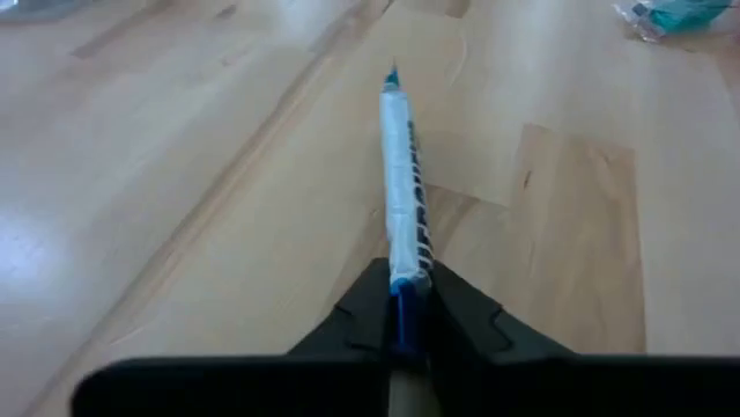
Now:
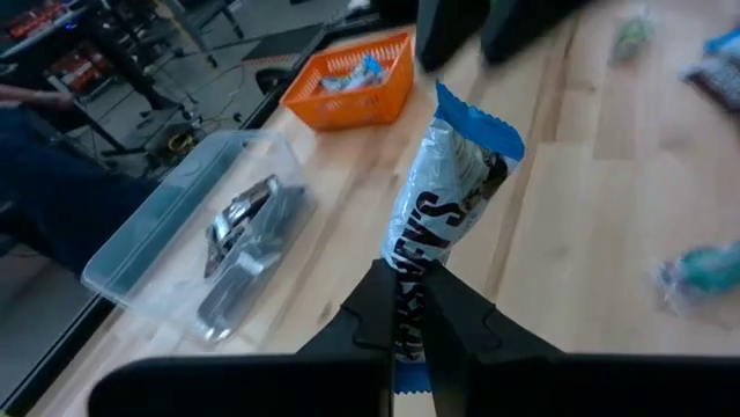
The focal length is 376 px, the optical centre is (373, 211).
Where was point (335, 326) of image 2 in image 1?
on the gripper
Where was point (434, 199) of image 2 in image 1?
moved
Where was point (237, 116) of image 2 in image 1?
out of view
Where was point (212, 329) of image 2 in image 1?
out of view
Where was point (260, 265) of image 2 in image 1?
out of view
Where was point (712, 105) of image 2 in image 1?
out of view
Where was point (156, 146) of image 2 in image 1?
out of view
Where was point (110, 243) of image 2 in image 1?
out of view
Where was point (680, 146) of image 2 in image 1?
out of view
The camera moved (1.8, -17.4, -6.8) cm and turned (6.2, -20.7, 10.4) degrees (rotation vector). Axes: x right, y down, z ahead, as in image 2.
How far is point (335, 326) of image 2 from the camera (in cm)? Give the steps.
Match in image 1: it moves with the camera, so can't triangulate
Depth: about 6.8 cm
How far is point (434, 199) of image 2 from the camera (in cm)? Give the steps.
Match in image 1: it moved, so can't triangulate
Depth: about 8.9 cm
